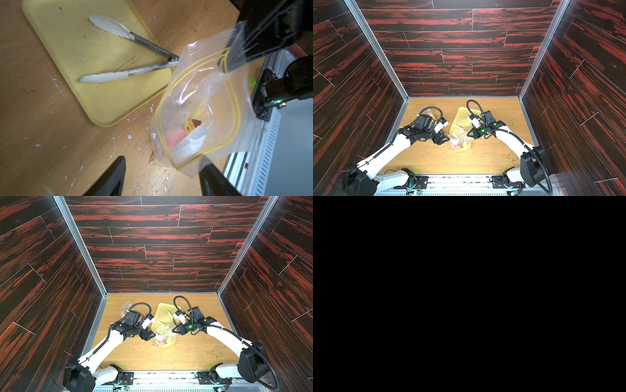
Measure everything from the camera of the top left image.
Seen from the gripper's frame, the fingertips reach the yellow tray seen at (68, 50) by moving 195 mm left, 68 mm up and 188 mm forward.
